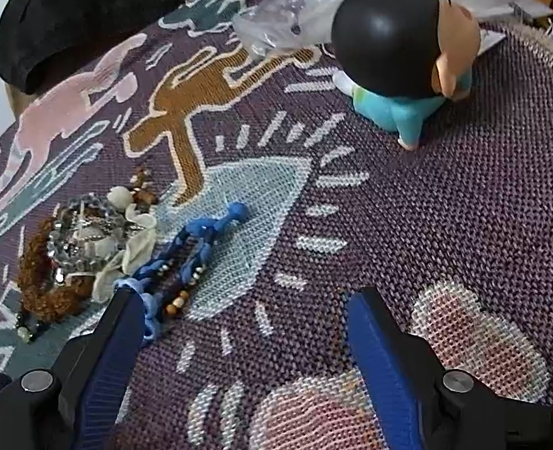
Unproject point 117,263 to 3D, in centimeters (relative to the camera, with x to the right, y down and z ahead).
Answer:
(-9.7, 2.5, 25.3)

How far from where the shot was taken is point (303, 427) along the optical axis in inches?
6.20

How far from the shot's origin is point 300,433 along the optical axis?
0.157 metres

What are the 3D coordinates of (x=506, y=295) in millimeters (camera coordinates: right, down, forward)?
(90, 29, 151)

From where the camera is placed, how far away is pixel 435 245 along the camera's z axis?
0.176 meters

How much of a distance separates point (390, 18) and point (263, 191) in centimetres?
12.0

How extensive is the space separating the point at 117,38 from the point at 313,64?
18.41 inches

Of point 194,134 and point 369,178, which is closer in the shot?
point 369,178

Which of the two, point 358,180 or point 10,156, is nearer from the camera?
point 358,180

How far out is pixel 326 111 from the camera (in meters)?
0.260

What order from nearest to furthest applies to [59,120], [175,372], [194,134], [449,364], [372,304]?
[372,304]
[449,364]
[175,372]
[194,134]
[59,120]

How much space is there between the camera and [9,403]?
6.6cm

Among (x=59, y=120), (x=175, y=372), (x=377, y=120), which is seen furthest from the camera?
(x=59, y=120)

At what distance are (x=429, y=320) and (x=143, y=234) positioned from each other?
0.175 m

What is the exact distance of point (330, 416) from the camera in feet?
0.508

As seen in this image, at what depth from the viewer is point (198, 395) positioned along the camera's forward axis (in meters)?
0.183

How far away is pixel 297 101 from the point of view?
0.279m

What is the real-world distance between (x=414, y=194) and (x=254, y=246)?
8.5 centimetres

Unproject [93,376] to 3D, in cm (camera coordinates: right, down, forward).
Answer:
(-3.7, 3.2, 8.0)

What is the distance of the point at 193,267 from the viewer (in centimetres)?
22.2

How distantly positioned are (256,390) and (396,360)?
0.105m

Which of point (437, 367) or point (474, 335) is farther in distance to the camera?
point (474, 335)

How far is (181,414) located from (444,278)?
5.05 inches
